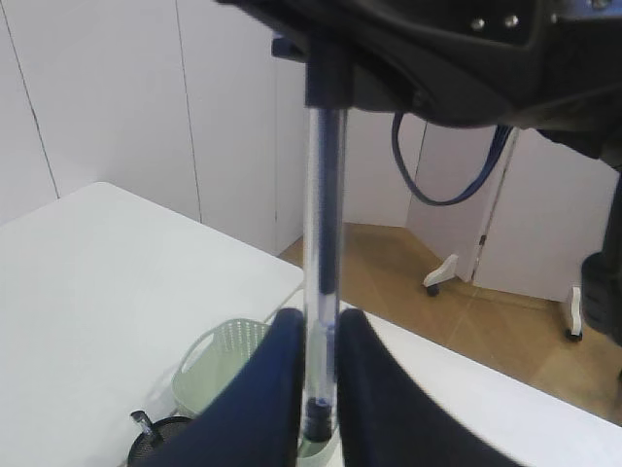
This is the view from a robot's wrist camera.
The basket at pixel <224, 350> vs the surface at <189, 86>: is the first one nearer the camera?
Yep.
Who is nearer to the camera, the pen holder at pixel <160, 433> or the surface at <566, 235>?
The pen holder at pixel <160, 433>.
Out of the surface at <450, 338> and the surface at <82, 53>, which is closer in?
The surface at <82, 53>.
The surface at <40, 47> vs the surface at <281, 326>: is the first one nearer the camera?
Nope.
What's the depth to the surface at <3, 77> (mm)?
879 mm.
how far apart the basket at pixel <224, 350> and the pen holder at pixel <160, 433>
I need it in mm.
162 mm.
